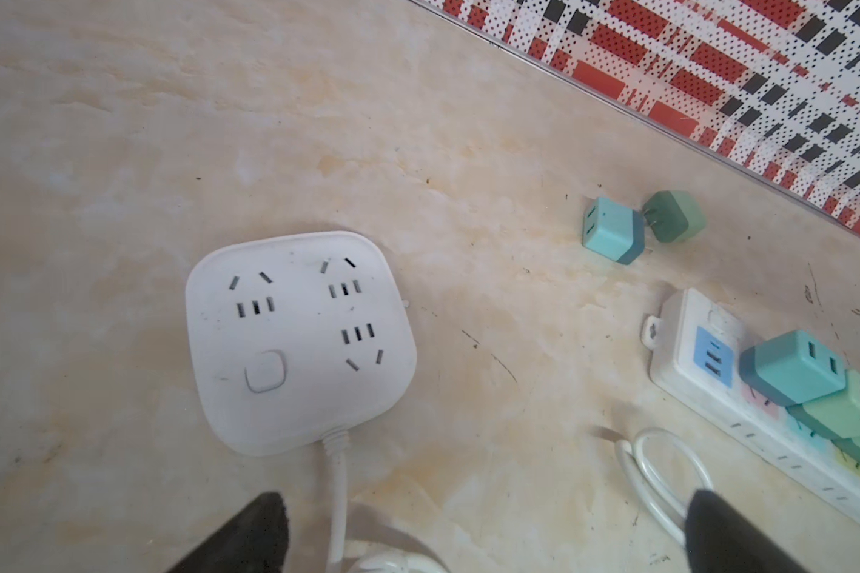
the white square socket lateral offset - 0.087 meters left
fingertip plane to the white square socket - 0.105 meters
